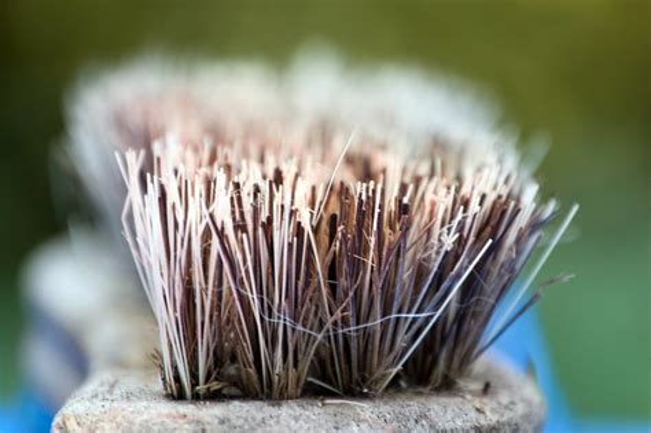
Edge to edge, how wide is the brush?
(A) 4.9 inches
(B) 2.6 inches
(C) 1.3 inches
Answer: (B)
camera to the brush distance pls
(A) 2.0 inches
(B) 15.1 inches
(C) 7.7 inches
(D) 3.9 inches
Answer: (C)
